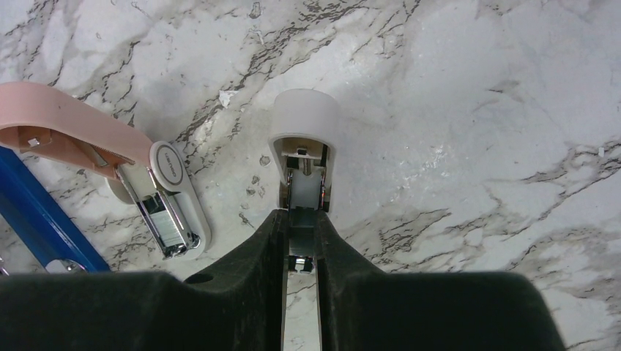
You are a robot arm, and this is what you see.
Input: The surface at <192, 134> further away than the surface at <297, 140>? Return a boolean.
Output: true
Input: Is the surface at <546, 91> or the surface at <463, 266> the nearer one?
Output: Measured from the camera, the closer of the surface at <546, 91> and the surface at <463, 266> is the surface at <546, 91>.
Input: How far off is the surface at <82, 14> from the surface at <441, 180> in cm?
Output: The distance of the surface at <441, 180> from the surface at <82, 14> is about 19.8 centimetres.
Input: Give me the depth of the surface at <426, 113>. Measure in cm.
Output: The surface at <426, 113> is at a depth of 15.7 centimetres.
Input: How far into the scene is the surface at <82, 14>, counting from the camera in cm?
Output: From the lens, the surface at <82, 14> is about 15.4 centimetres away.
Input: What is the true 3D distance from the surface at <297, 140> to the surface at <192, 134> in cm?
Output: The distance separating the surface at <297, 140> and the surface at <192, 134> is roughly 8.9 centimetres.
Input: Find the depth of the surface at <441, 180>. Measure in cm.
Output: The estimated depth of the surface at <441, 180> from the camera is 16.5 centimetres.
